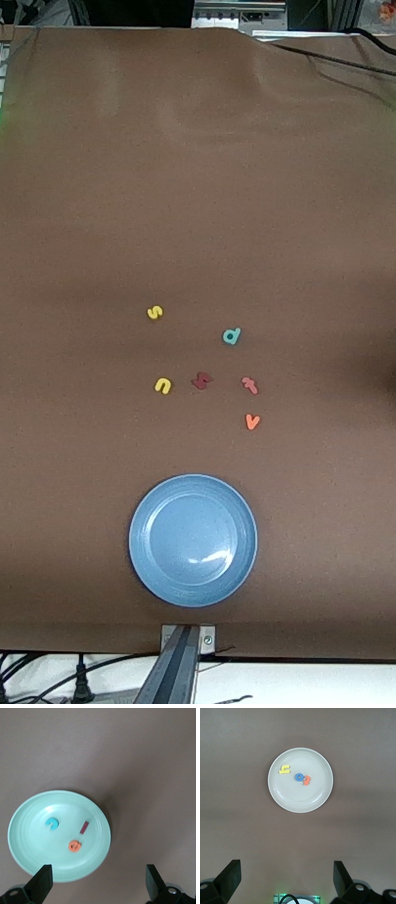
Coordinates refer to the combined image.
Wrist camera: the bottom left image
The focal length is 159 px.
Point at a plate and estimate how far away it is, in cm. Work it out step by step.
Position in the image: (27, 851)
Endpoints: (10, 820), (108, 850)
Apparent size = √((108 − 10)² + (850 − 820)²) = 102 px
Real size ≈ 19.8 cm
Distance from the camera = focal length × real size ÷ apparent size = 159 × 19.8 ÷ 102 = 30.9 cm
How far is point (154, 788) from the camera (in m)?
0.345
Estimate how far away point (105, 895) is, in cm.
39.1
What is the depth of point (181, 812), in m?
0.369
